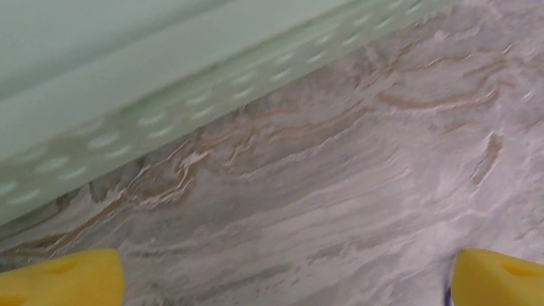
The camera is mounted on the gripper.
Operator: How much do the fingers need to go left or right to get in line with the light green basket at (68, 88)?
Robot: 4.0 cm left
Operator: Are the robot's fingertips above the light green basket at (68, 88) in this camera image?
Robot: no
